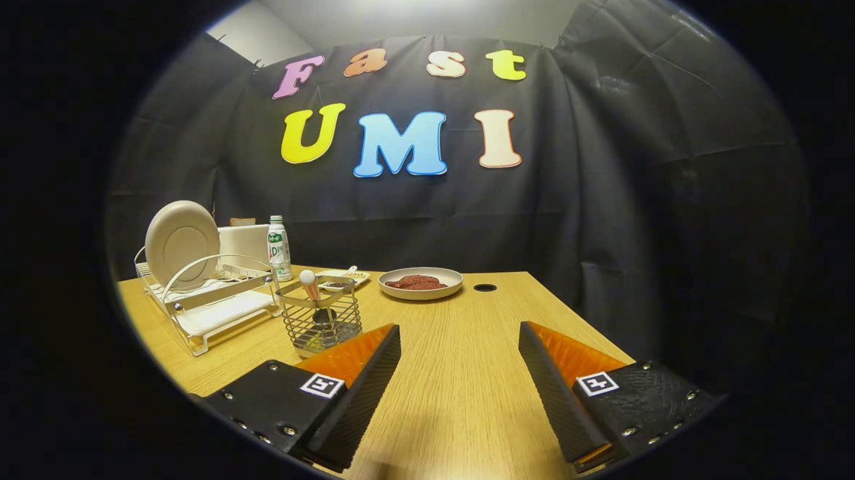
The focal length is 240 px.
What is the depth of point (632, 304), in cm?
59.8
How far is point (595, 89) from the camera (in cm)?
69.0
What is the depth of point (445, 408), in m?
0.16
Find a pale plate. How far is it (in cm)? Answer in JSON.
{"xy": [360, 276], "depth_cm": 59.5}
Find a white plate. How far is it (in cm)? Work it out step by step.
Position in the image: (448, 276)
Edges: (380, 283), (462, 283)
Span in the image = 462 - 380 = 82 px
True span ≈ 19.6 cm
Depth = focal length × true span / span in the image = 240 × 19.6 / 82 = 57.4 cm
